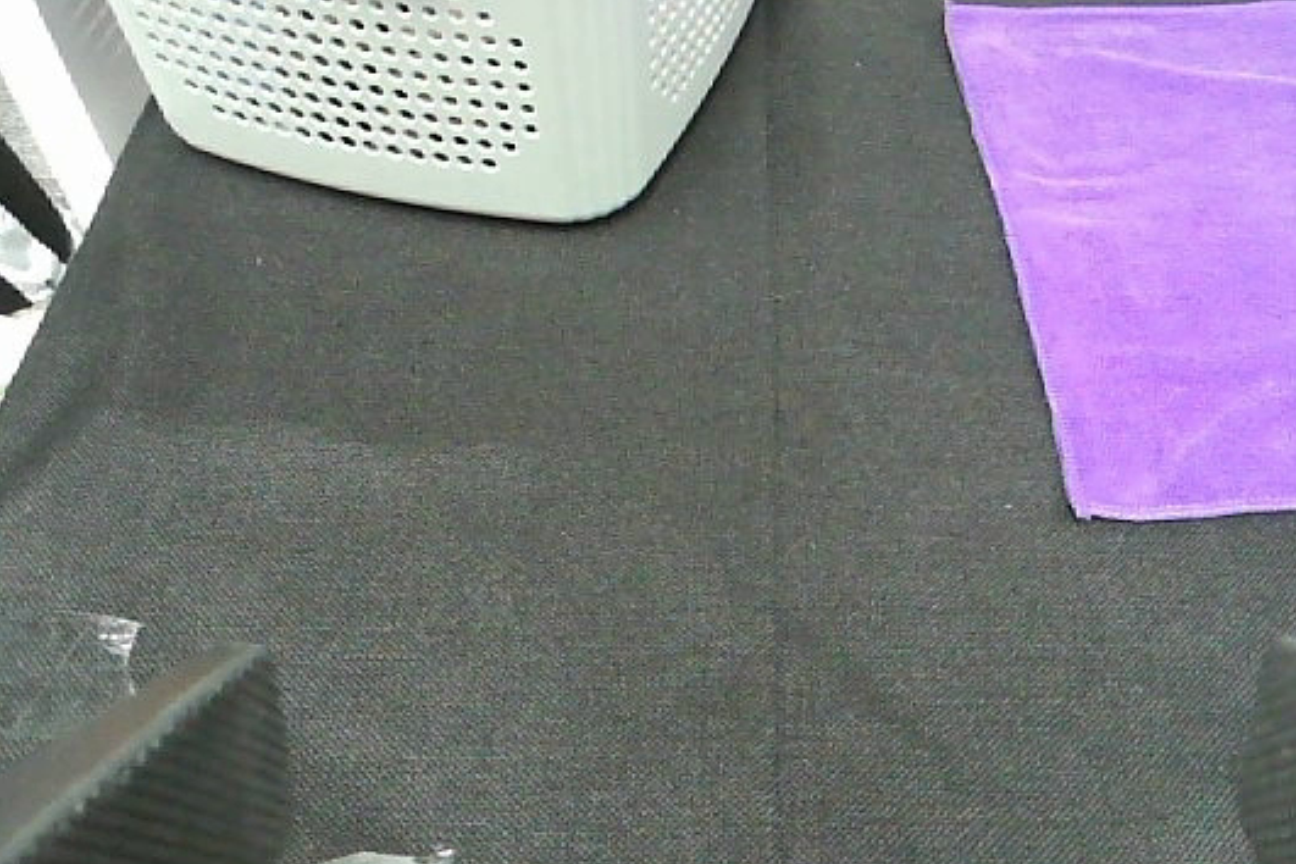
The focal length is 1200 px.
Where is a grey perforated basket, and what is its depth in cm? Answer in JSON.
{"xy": [435, 28], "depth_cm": 45.5}
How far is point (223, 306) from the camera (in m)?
0.502
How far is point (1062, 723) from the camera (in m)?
0.392
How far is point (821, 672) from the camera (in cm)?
40.1
